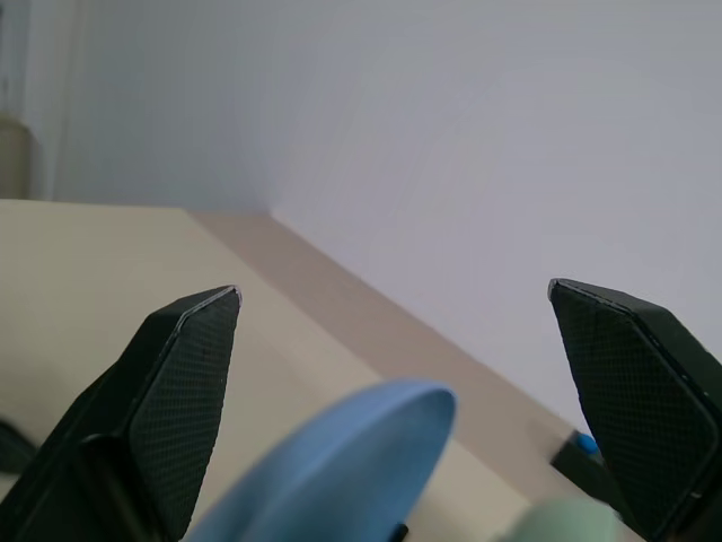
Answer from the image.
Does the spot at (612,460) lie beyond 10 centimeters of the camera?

no

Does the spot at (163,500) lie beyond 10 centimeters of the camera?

no

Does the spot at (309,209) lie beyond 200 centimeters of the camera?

no

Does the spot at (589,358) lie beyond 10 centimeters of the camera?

no

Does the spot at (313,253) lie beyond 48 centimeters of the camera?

yes

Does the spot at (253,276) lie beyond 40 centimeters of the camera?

yes

